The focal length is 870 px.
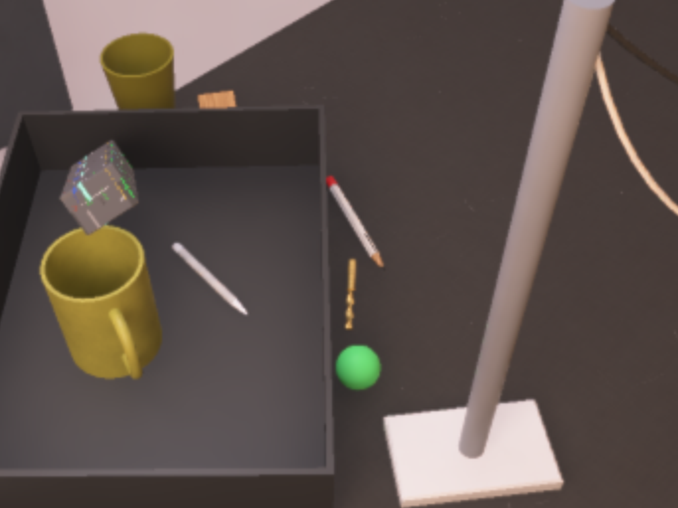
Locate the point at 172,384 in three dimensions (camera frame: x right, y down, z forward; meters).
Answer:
(-0.140, 0.110, 0.724)

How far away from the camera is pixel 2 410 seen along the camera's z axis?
70.4 centimetres

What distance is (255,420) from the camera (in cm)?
70.2

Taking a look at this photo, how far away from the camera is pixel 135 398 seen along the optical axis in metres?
0.714

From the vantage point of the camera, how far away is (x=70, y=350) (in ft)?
2.394

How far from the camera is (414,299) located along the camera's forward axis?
795 mm

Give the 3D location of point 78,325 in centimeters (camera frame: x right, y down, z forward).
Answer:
(-20.6, 5.6, 67.6)

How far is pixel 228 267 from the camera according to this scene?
814 mm

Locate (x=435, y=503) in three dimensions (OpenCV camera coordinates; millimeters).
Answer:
(73, 189, 656)

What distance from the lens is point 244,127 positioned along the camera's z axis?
87.1cm

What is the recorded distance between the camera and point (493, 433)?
0.684m

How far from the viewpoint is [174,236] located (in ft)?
2.759
